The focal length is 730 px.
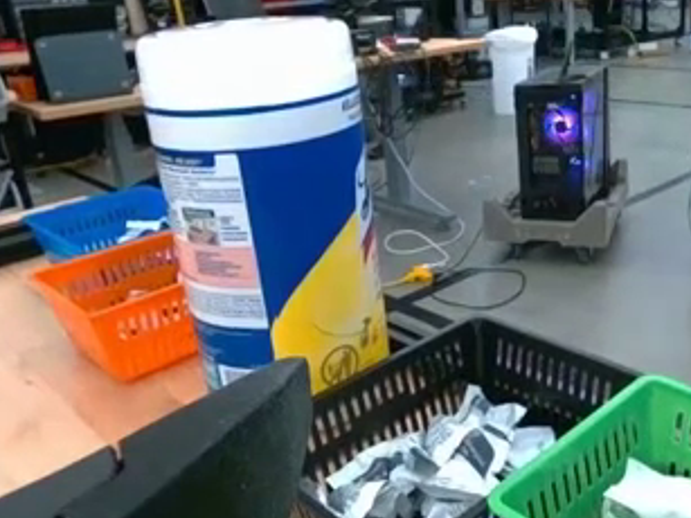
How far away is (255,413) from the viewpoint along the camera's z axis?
89 mm

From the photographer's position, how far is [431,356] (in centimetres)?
38.1

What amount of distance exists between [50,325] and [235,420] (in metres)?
0.550

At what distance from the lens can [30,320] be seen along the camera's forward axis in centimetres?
61.1

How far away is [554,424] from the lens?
1.173ft

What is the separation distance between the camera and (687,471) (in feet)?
0.979

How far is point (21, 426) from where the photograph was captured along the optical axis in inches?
18.15

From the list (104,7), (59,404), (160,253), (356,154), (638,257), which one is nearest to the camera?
(356,154)

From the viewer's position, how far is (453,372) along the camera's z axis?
1.276ft

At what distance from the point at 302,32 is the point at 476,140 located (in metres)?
3.652

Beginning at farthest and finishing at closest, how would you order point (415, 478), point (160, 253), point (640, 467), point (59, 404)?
point (160, 253) > point (59, 404) > point (415, 478) > point (640, 467)

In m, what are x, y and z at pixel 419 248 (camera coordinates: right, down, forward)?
(0.299, -0.040, 2.848)

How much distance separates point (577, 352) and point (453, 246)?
8.269 feet

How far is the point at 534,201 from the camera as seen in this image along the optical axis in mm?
2495

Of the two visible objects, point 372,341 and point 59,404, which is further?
point 59,404

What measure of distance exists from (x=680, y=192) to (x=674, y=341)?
127.2 cm

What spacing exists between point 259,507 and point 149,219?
0.613 metres

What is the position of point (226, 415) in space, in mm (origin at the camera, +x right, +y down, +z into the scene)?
(-13, 18, 86)

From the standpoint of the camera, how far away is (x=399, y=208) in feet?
10.481

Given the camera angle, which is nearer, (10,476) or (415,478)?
(415,478)

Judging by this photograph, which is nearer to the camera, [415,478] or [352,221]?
[415,478]

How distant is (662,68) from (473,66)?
126.0cm

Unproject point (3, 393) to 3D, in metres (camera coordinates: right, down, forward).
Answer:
(-0.213, 0.085, 0.504)
